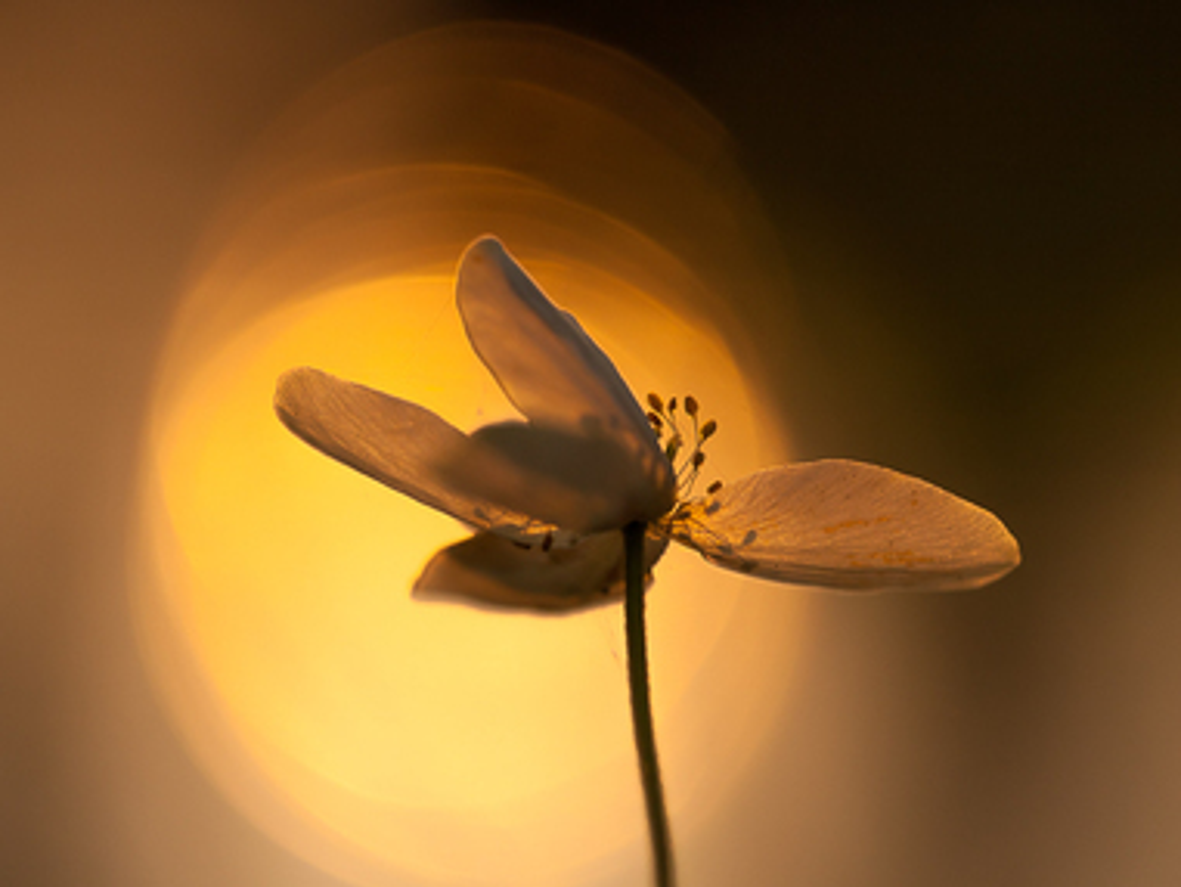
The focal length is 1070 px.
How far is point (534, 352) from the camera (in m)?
0.048
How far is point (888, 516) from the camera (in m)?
0.053
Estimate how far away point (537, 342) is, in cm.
4.8
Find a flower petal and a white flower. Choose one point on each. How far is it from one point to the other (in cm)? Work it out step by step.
Flower petal: pixel (847, 531), depth ≈ 5.4 cm
White flower: pixel (618, 479), depth ≈ 5.1 cm
Difference across the image ≈ 1.2 cm
Depth difference = 5.4 − 5.1 = 0.3 cm
Distance = √(difference across the image² + depth difference²) = √(1.2² + 0.3²) = 1.2 cm
